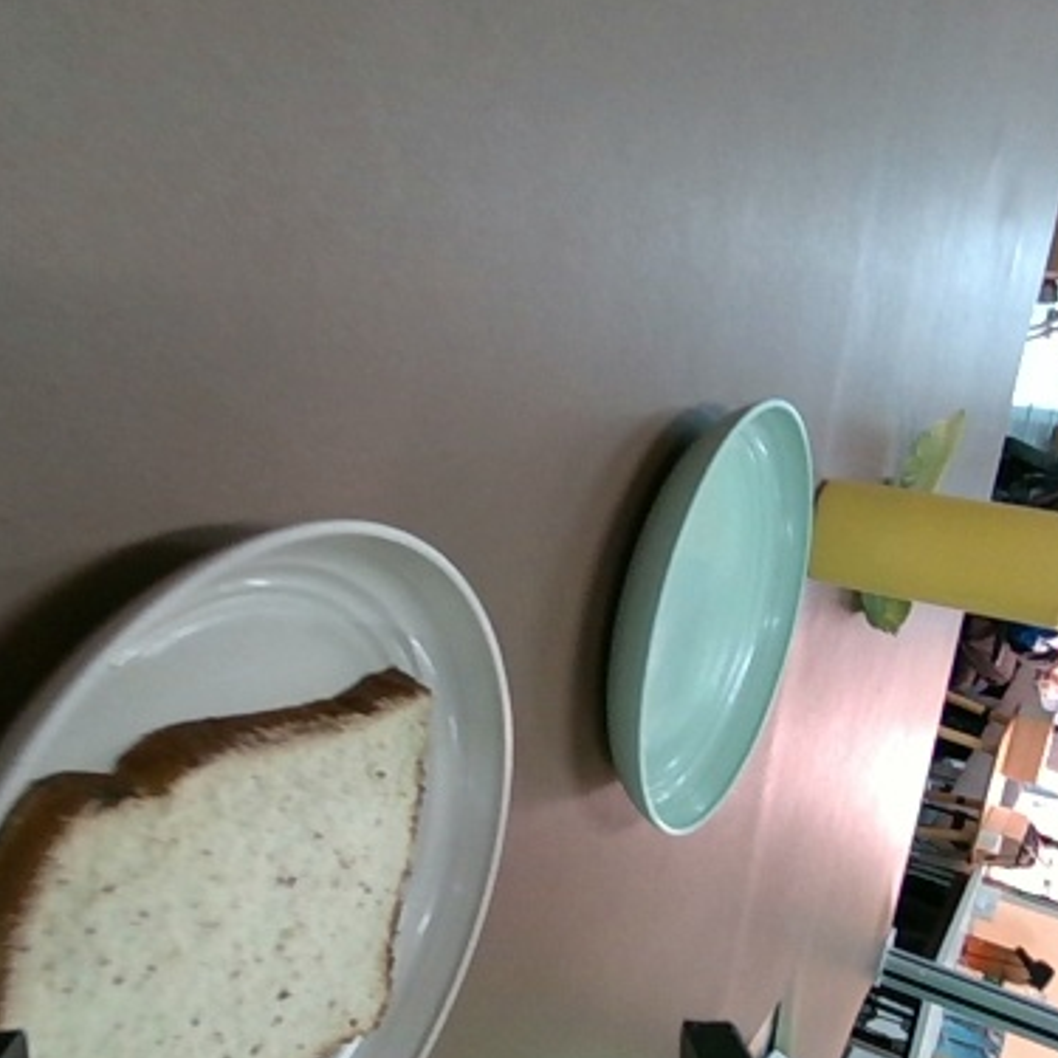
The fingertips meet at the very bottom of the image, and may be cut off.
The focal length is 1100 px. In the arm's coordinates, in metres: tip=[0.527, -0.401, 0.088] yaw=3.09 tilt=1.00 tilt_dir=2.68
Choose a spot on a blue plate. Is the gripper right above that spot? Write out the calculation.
Blue plate: pixel (715, 579)
Going straight down, the gripper lands at: (27, 864)
Offset right in the image: about 0.380 m
Offset up in the image: about -0.073 m, after correcting for the viewing angle (in raw pixels, the point is above the landing spot)
Image right, in the arm's axes = (cos(yaw), sin(yaw)) = (cos(3.09), sin(3.09)) = (-0.999, 0.052)
Image up, in the arm's axes = (-sin(yaw), cos(yaw)) = (-0.052, -0.999)
Move = offset right * image right + offset up * image up = 0.380 * (-0.999, 0.052) + (-0.073) * (-0.052, -0.999) = (-0.376, 0.093) m
Goal = tip + move = (0.527, -0.401) + (-0.376, 0.093) = (0.151, -0.308) m
Distance to move = sqrt((-0.376)^2 + 0.093^2) = 0.387 m
Lined up (within 0.02 m)? 0.387 >= 0.02, so no
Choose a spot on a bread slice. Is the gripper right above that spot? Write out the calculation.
Bread slice: pixel (181, 918)
Going straight down, the gripper lands at: (27, 864)
Offset right in the image: about 0.031 m
Offset up in the image: about -0.032 m
Image right, in the arm's axes = (cos(yaw), sin(yaw)) = (cos(3.09), sin(3.09)) = (-0.999, 0.052)
Image up, in the arm's axes = (-sin(yaw), cos(yaw)) = (-0.052, -0.999)
Move = offset right * image right + offset up * image up = 0.031 * (-0.999, 0.052) + (-0.032) * (-0.052, -0.999) = (-0.029, 0.034) m
Goal = tip + move = (0.527, -0.401) + (-0.029, 0.034) = (0.498, -0.367) m
Distance to move = sqrt((-0.029)^2 + 0.034^2) = 0.045 m
Lined up (within 0.02 m)? 0.045 >= 0.02, so no
